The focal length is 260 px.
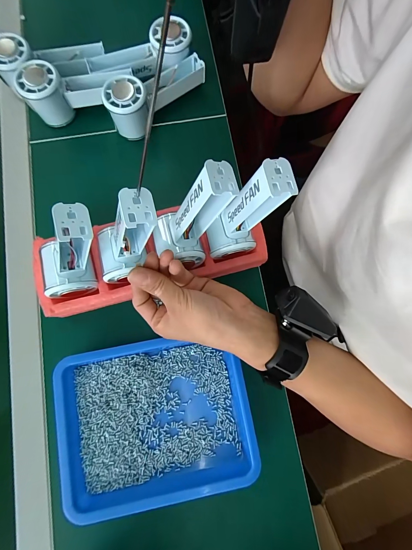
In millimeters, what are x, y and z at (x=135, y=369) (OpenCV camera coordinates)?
(-86, 116, 317)

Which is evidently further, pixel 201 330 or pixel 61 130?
pixel 61 130

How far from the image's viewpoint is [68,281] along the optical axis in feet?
0.917

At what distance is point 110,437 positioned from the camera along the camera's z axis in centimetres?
30.5

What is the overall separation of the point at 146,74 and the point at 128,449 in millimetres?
509

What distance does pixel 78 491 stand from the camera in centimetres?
29.3

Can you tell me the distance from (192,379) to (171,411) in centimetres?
4.4

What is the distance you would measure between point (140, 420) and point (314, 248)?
30.7 centimetres

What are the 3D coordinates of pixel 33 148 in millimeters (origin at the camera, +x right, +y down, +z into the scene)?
(-259, -189, 388)

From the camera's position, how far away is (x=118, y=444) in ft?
0.997

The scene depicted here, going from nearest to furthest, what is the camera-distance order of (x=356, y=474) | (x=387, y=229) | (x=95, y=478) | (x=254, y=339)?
(x=387, y=229), (x=254, y=339), (x=95, y=478), (x=356, y=474)

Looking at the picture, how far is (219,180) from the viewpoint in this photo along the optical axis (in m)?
0.209

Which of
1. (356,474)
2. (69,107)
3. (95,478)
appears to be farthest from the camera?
(356,474)

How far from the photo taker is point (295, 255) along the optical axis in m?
0.376

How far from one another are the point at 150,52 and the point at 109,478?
56.3 centimetres

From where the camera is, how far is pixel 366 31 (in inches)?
8.11

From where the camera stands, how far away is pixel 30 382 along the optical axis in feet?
1.709

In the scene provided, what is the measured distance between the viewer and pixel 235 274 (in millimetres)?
348

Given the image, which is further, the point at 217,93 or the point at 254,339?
the point at 217,93

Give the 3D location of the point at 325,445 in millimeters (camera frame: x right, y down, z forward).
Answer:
(212, 303, 461)

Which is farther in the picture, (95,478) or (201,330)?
(95,478)

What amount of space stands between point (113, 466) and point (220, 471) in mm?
124

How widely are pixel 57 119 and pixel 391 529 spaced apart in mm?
939
